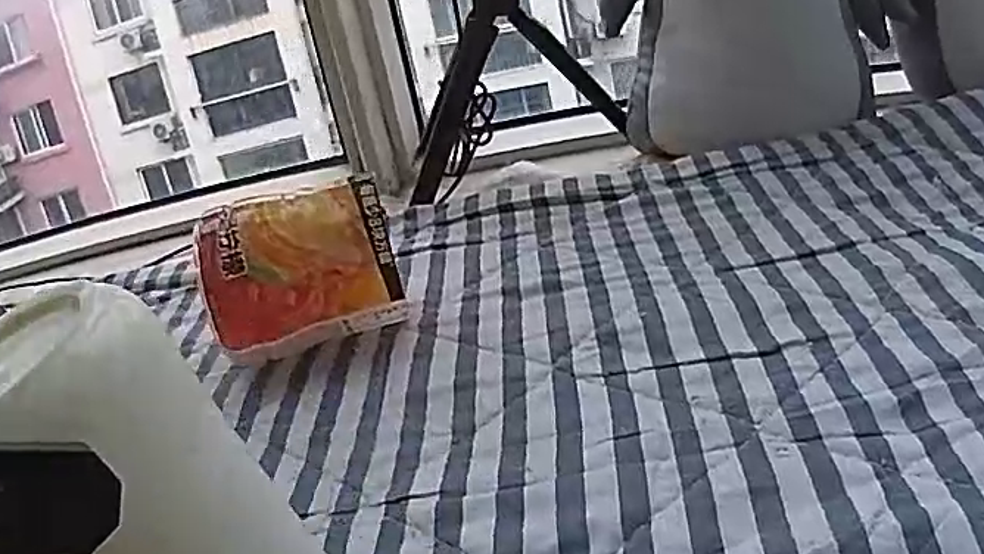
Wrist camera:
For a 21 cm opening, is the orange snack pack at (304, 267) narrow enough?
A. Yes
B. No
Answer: A
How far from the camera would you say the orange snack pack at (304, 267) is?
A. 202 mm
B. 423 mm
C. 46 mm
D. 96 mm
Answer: B
